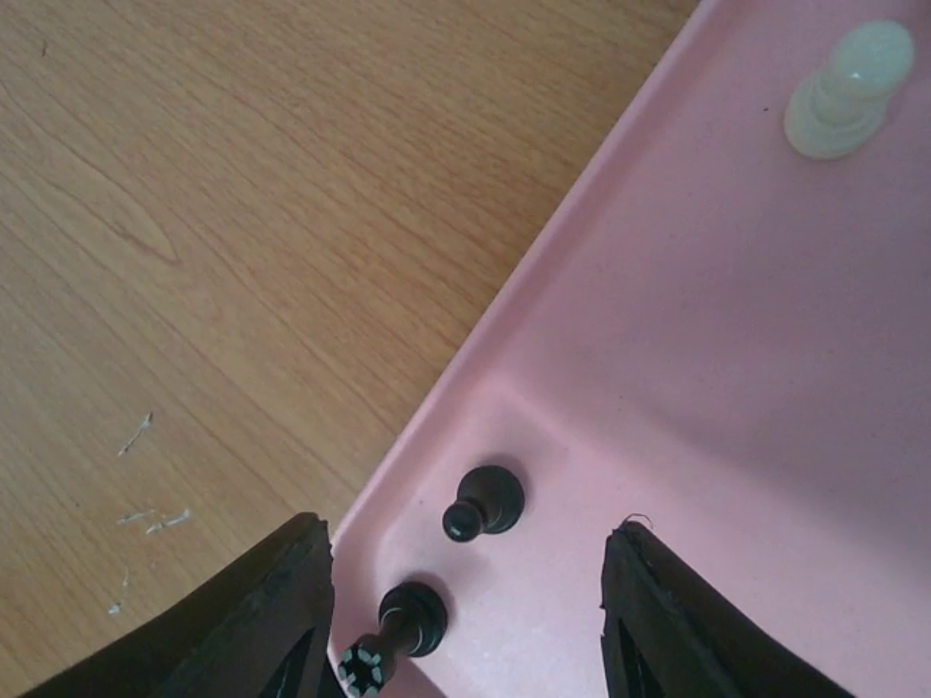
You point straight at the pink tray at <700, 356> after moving 47 mm to the right and 19 mm up.
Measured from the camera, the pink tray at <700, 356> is 117 mm away.
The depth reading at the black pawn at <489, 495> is 126 mm.
